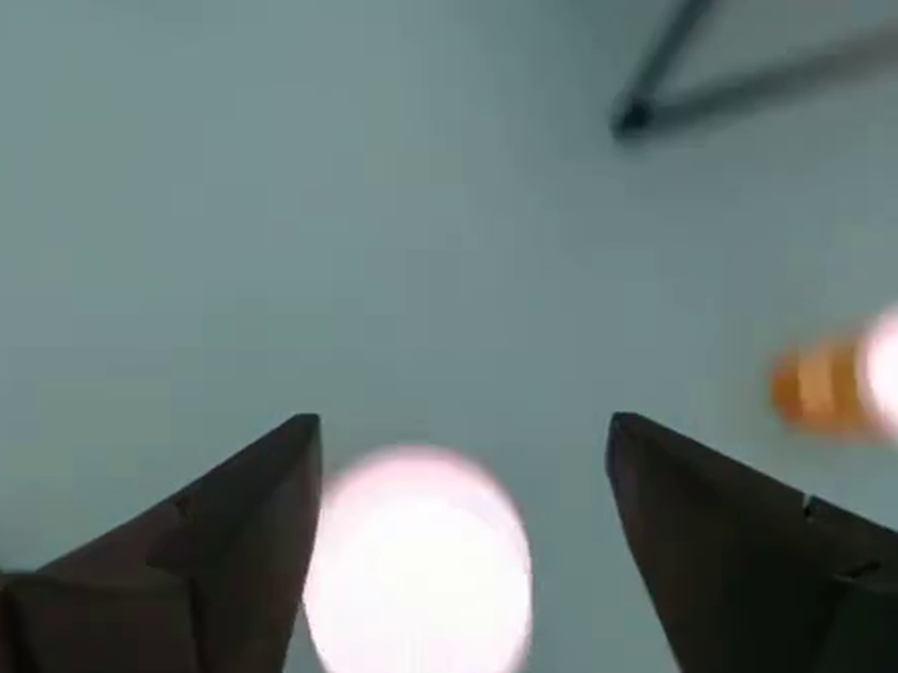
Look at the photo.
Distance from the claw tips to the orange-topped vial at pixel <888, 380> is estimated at 8 in.
